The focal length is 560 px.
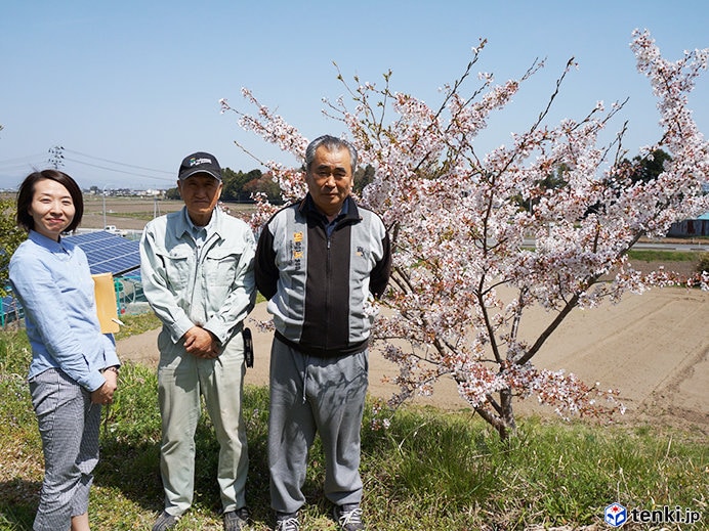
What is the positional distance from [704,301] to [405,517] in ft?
67.9

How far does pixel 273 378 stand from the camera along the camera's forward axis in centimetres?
281

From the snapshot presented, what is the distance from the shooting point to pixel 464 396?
3.12 m

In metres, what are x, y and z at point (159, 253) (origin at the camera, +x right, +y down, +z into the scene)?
(-0.99, -0.06, 2.81)

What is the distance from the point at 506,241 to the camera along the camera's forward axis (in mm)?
3926

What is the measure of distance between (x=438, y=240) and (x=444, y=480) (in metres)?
1.43

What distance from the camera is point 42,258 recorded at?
7.81 feet

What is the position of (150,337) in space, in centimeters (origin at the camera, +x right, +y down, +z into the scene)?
(-423, 148, 1149)

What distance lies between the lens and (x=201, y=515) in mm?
3037

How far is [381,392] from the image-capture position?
8.73 metres

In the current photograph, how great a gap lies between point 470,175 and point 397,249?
75cm

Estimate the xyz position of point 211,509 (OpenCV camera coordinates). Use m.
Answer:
(-0.80, 1.36, 3.10)

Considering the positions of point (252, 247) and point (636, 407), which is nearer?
point (252, 247)

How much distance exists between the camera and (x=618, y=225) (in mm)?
3672

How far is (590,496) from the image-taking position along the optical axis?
280cm

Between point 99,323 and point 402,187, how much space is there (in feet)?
6.40

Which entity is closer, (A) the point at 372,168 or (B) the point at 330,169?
(B) the point at 330,169

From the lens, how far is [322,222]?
8.98ft

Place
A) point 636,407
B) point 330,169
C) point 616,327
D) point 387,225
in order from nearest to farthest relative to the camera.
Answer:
1. point 330,169
2. point 387,225
3. point 636,407
4. point 616,327

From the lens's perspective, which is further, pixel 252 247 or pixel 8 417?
pixel 8 417

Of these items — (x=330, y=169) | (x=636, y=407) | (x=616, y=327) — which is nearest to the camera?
(x=330, y=169)

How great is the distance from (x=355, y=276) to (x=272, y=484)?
3.86ft

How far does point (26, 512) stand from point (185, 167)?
2.02 metres
